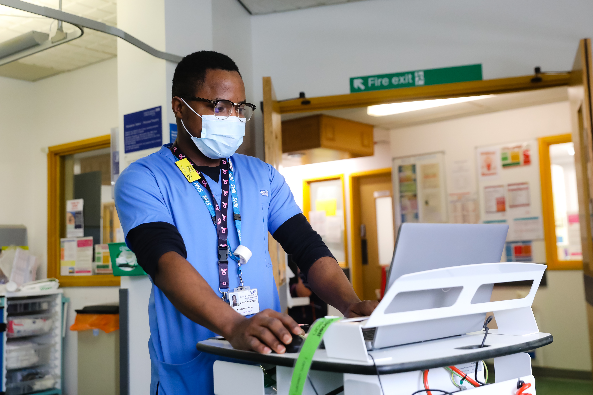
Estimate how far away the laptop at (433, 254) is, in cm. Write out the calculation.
Edges: (366, 346), (507, 225)
Physical size ≈ 31.0 cm
Size in the image = √((507 - 366)² + (346 - 225)²) = 186 px
Focal length ≈ 500 px
Depth = focal length · physical size / size in the image = 500 · 31.0 / 186 = 83.3 cm
